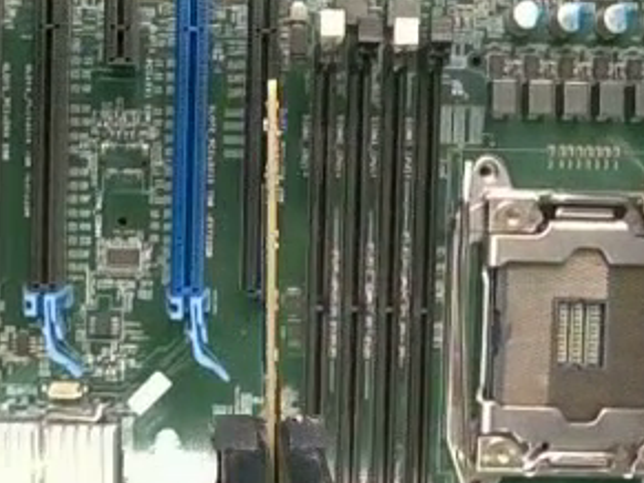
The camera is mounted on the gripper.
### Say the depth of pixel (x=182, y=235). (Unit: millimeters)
246 mm

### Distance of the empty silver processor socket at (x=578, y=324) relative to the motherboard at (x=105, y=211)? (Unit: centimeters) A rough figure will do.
14 cm

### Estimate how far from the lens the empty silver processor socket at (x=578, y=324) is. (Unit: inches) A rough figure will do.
11 in

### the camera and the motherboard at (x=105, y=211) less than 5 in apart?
No

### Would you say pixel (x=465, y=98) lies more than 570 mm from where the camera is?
No

